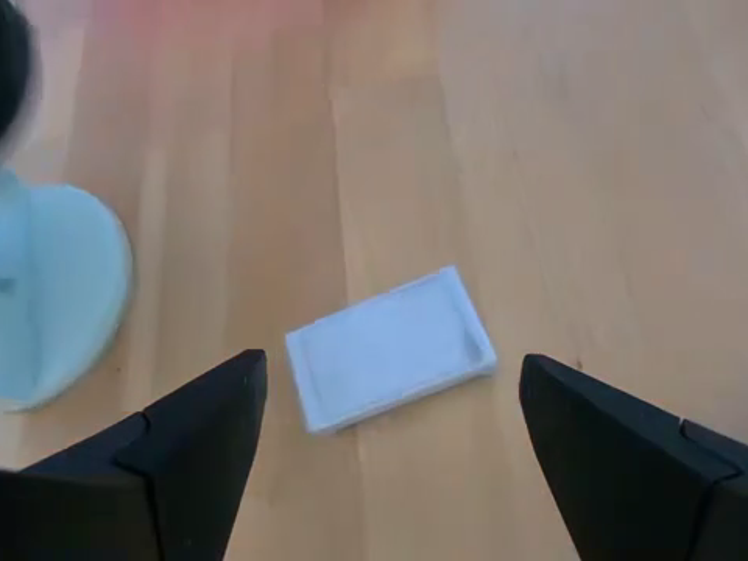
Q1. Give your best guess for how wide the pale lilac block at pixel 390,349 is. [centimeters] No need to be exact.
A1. 4 centimeters, roughly.

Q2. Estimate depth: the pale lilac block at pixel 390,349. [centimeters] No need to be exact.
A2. It's roughly 16 centimeters from the lens.

